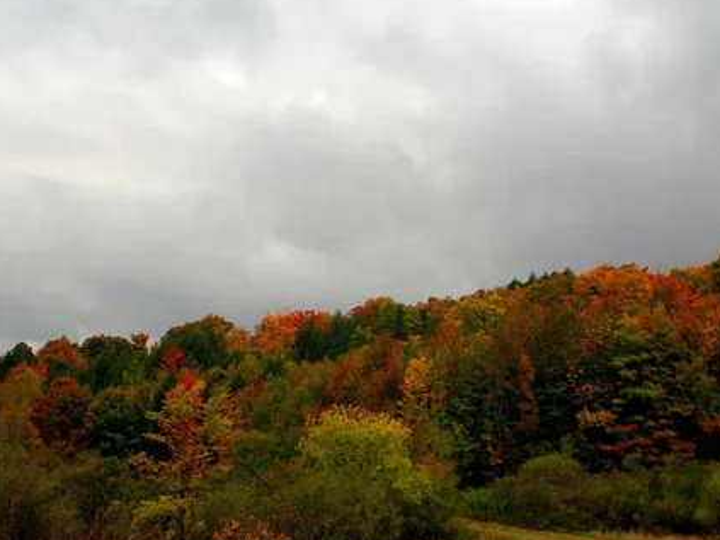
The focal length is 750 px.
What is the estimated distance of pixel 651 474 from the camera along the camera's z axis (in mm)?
43982

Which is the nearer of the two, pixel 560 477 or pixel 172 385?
pixel 560 477

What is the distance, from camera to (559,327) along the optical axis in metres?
69.5

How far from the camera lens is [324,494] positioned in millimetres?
36083

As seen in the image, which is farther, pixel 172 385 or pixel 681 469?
pixel 172 385

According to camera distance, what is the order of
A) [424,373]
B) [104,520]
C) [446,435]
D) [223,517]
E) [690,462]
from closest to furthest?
[104,520] → [223,517] → [690,462] → [446,435] → [424,373]

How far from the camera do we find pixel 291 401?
79039mm

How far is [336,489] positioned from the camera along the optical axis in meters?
36.7

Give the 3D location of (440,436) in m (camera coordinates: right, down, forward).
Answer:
(5.78, 12.04, 53.63)

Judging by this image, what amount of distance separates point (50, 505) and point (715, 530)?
31.5 meters

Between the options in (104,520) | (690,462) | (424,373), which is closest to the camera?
(104,520)

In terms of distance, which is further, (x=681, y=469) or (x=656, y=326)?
(x=656, y=326)

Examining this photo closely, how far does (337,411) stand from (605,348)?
28366 millimetres

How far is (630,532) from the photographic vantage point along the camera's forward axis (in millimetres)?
41167

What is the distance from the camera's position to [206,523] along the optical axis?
36.9 m

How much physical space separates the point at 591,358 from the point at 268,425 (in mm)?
34482

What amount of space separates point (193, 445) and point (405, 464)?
2075 cm

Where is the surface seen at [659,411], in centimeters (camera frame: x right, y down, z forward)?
(2378, 1123, 5823)

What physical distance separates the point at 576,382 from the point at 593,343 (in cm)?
439

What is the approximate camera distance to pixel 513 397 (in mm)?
67623

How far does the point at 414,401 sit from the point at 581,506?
25.7 m

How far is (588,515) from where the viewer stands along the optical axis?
43.9 m

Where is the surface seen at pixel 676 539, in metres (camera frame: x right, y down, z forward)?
(16.17, 13.74, 37.37)
